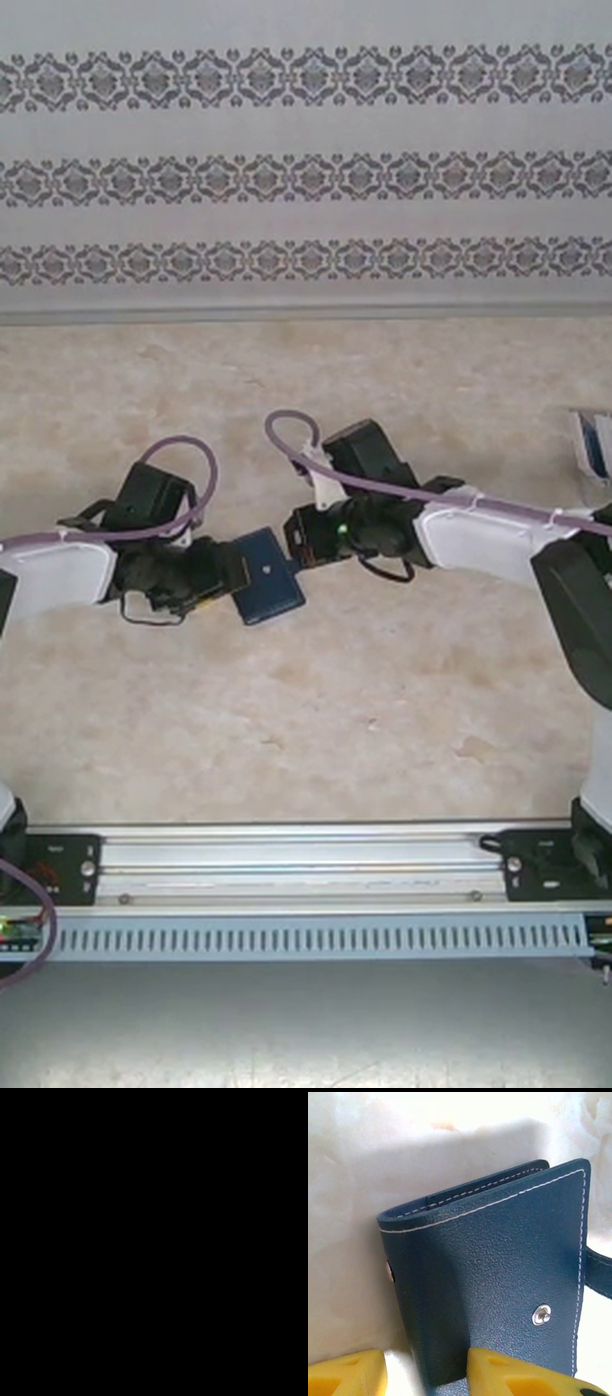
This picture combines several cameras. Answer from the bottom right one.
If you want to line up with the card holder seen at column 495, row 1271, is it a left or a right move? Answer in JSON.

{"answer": "right"}

